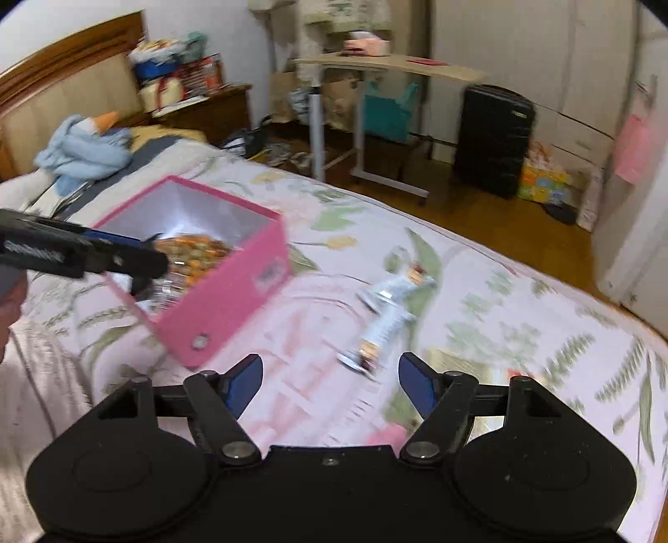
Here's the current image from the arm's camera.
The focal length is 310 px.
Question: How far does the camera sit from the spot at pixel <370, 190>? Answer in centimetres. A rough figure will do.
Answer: 137 centimetres

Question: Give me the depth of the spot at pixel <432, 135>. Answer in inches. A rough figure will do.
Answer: 58 inches

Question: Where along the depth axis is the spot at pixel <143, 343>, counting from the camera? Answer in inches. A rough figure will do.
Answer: 15 inches

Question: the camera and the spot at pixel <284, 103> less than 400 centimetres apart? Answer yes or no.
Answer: yes

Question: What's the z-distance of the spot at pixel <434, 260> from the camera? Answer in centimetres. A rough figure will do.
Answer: 46 centimetres

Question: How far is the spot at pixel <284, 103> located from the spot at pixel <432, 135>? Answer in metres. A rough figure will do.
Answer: 0.87 metres

